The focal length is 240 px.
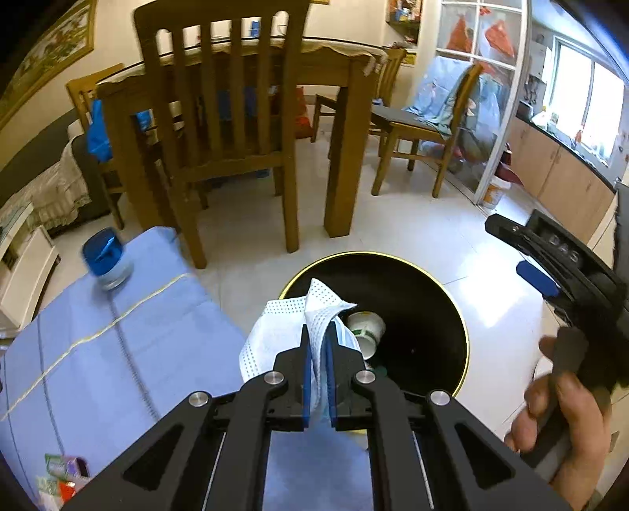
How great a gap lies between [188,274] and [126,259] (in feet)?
0.32

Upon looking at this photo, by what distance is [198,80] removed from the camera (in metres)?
0.40

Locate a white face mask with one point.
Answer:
[283,326]

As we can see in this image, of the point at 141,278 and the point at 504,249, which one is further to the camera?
the point at 504,249

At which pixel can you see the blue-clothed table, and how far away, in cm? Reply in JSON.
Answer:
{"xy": [118, 354], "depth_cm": 18.2}

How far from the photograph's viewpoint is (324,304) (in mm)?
131

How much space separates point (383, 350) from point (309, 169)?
1.31 m

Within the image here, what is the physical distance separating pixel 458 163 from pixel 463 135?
235 mm

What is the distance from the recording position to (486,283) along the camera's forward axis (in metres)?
0.90

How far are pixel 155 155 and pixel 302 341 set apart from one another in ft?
2.79

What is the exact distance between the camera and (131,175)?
537 millimetres

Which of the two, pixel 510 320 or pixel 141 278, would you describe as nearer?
pixel 141 278

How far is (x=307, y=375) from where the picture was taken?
8.0cm

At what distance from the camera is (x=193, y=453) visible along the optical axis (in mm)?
42

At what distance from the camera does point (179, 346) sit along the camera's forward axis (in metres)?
0.20

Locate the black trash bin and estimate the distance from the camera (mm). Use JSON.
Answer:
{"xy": [429, 299], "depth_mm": 326}

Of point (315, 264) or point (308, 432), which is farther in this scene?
point (315, 264)

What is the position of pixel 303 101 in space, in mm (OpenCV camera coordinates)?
(-100, -1393, 1626)

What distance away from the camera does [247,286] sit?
82.7 cm

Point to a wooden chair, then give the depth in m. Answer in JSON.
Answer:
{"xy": [220, 118], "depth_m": 0.524}

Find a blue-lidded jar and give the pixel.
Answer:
(104, 260)

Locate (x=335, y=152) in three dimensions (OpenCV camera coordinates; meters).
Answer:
(0.069, -0.415, 0.768)
